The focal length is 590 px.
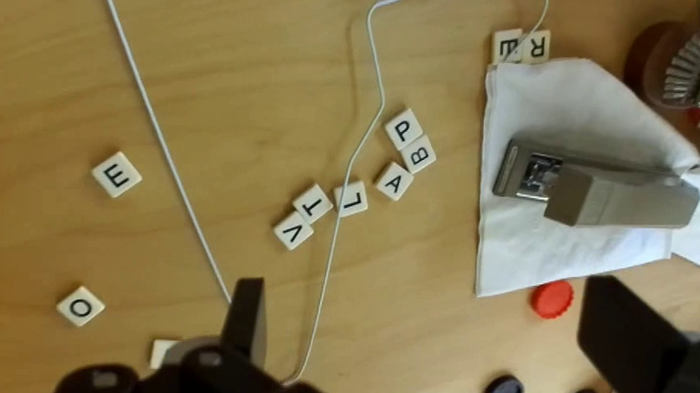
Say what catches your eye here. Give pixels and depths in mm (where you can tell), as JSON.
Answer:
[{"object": "grey-brown stapler", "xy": [618, 192], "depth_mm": 355}, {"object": "thin white wire hanger", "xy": [383, 97]}, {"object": "soft white sheet", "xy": [536, 261], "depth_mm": 428}]

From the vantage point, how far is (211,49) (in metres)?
0.306

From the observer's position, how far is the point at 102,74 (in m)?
0.292

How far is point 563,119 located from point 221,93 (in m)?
0.214

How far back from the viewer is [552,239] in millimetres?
424

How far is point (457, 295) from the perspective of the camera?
16.53 inches

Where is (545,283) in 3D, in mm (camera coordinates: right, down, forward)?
(143, 65, 441)

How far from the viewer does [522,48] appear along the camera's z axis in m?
0.362

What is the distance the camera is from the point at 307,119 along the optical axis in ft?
1.105

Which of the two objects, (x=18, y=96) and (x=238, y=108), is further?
(x=238, y=108)

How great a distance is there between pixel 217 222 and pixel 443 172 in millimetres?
145

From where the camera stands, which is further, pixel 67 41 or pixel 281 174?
pixel 281 174

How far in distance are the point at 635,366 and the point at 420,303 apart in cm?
27.9

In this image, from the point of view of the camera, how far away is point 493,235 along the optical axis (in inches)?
16.01

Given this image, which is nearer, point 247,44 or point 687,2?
point 247,44

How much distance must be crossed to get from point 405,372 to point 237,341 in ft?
1.083

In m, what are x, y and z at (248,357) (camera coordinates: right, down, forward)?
(-0.021, 0.034, 0.122)

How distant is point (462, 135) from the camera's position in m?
0.374
